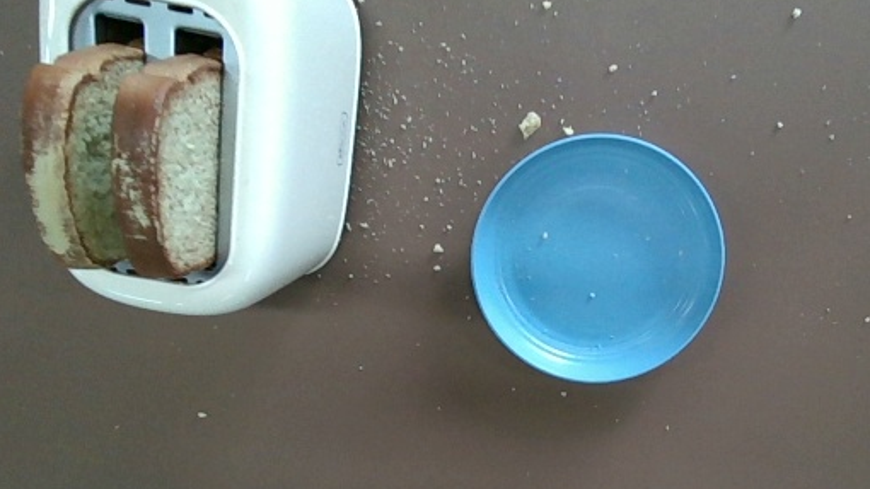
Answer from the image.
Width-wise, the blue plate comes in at 195 millimeters.
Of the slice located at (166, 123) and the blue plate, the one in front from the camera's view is the slice.
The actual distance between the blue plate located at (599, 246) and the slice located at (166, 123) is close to 321 millimeters.
